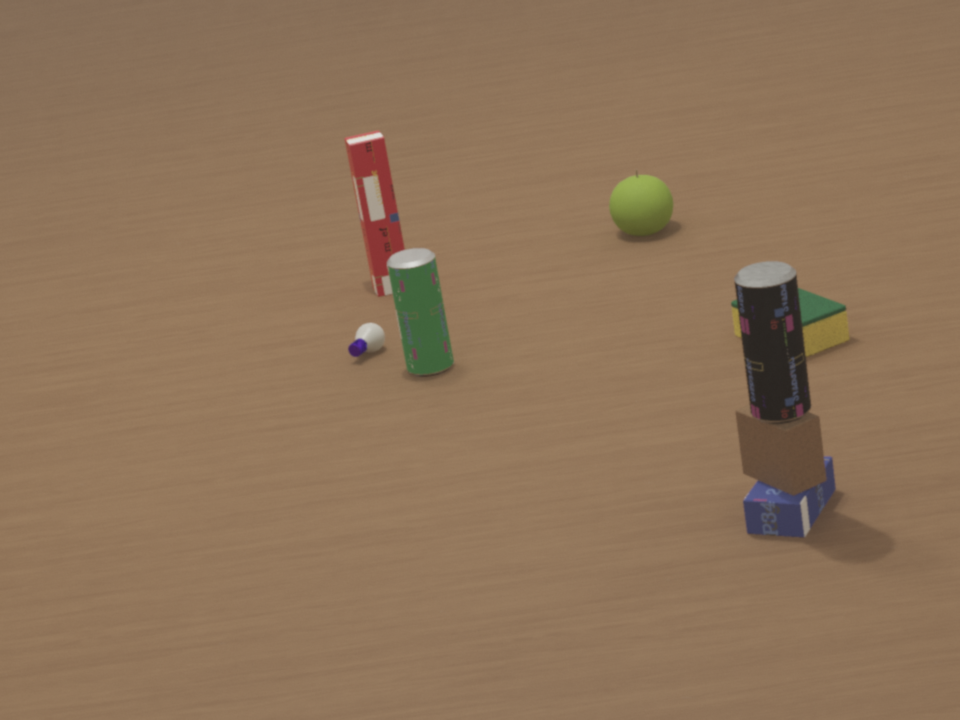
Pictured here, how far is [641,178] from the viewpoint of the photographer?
2.641 m

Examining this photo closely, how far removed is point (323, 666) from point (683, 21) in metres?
2.095

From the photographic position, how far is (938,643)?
5.470 feet

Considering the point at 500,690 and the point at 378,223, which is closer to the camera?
the point at 500,690

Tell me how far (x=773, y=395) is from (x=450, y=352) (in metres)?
0.587

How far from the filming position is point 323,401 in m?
2.331

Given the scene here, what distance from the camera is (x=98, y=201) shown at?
3205mm

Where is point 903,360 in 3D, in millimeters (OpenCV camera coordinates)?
(432, 1, 2181)

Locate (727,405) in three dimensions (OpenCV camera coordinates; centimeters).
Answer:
(24.9, 4.6, 214.9)

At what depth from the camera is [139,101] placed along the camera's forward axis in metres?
3.750

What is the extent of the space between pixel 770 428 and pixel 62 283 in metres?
1.302

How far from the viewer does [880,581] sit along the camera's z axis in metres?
1.771

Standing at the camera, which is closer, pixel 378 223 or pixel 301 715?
pixel 301 715

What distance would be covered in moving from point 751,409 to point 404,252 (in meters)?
0.586

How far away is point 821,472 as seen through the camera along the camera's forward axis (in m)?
1.876

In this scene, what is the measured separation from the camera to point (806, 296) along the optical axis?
227.7 centimetres

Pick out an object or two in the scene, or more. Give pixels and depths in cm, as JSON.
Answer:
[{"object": "box", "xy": [782, 451], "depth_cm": 185.6}, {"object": "bulb", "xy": [367, 340], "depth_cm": 242.0}]

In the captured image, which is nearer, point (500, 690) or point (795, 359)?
point (500, 690)
